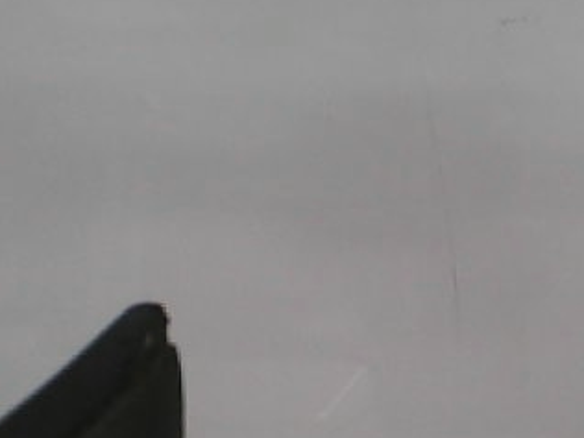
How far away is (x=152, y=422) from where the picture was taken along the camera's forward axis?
0.11m

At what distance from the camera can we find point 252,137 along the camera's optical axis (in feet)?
1.08

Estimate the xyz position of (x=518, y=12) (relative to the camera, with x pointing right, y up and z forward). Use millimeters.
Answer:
(76, 70, 297)

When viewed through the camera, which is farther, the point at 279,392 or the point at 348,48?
the point at 279,392

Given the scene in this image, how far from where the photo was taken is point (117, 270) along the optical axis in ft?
1.17

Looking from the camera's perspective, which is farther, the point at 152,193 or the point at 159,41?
the point at 152,193

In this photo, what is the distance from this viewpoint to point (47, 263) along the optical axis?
0.36 meters

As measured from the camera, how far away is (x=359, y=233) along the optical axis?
13.16 inches

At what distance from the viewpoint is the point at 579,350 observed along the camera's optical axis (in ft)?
1.10

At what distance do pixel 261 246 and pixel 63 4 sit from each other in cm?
11.1

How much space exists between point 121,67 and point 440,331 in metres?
0.15

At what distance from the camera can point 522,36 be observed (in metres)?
0.30

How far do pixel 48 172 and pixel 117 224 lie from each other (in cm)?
3.1

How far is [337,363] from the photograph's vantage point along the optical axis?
354 mm

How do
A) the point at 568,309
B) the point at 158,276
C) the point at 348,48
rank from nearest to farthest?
the point at 348,48
the point at 568,309
the point at 158,276

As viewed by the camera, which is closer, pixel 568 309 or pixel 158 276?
pixel 568 309

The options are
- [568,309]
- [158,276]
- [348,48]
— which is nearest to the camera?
[348,48]

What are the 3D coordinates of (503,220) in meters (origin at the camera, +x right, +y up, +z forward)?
(0.076, -0.001, 0.324)

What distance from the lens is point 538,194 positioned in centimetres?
31.9

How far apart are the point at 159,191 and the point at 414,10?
4.52 inches

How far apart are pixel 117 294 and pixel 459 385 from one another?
13.4 centimetres

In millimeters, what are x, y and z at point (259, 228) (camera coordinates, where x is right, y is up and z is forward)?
(-12, -3, 340)

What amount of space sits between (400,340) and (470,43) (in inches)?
4.55
